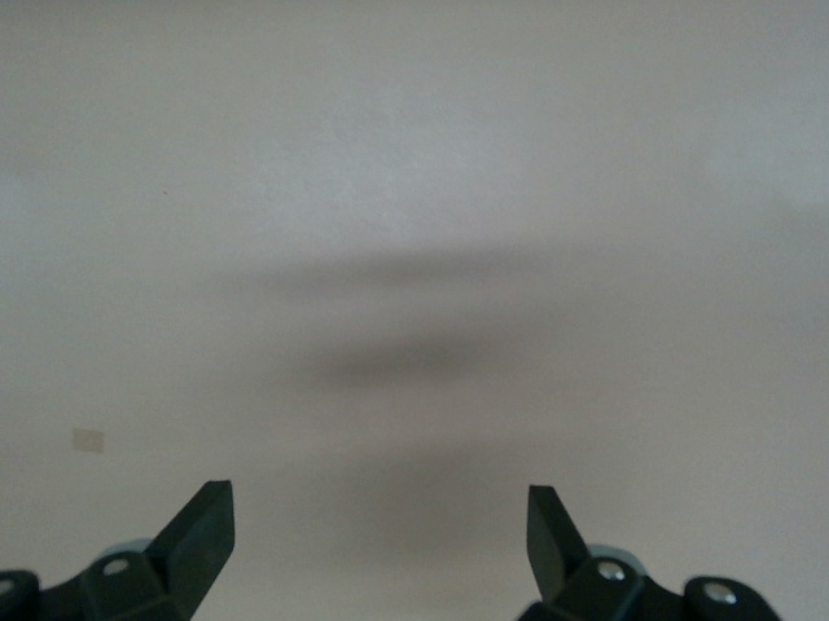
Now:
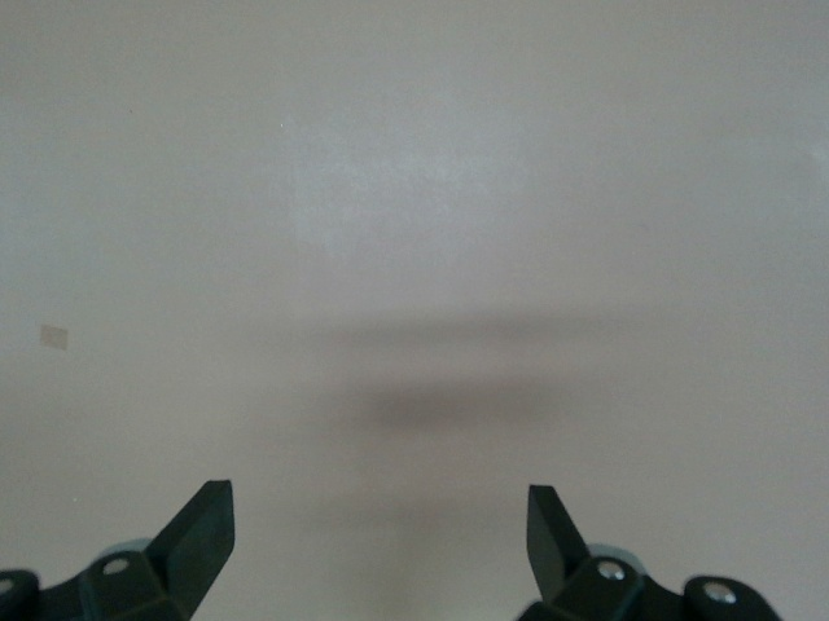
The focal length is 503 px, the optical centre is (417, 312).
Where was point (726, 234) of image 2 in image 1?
[799, 301]
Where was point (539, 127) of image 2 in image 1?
[615, 198]
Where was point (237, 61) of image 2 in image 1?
[288, 133]
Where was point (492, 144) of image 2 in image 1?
[567, 217]
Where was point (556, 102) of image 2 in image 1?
[633, 172]
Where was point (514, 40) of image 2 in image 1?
[590, 107]
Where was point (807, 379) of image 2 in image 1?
out of view
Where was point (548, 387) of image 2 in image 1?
[622, 462]
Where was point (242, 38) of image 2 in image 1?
[293, 107]
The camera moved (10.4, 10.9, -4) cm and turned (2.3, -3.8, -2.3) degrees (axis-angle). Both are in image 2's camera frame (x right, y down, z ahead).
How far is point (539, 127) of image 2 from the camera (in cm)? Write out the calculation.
In image 1: (615, 198)
Lens distortion: small
With the camera's turn undone = (615, 198) rotated by (-2.3, 3.8, 2.3) degrees = (657, 225)
Shift in x = 657 − 539 = 118 px
Pixels from centre = 657 − 417 = 240 px
Depth = (focal length × move right − pixels from centre × move ahead) ÷ shift = (503 × 10.4 − 240 × (-4)) ÷ 118 = (5231.2 − (-960)) ÷ 118 = 6191.2 ÷ 118 = 52.5 cm
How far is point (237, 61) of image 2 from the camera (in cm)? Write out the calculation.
In image 1: (288, 133)
Lens distortion: small
With the camera's turn undone = (288, 133) rotated by (-2.3, 3.8, 2.3) degrees = (331, 154)
Shift in x = 331 − 237 = 94 px
Pixels from centre = 331 − 417 = -86 px
Depth = (focal length × move right − pixels from centre × move ahead) ÷ shift = (503 × 10.4 − (-86) × (-4)) ÷ 94 = (5231.2 − 344) ÷ 94 = 4887.2 ÷ 94 = 52.0 cm
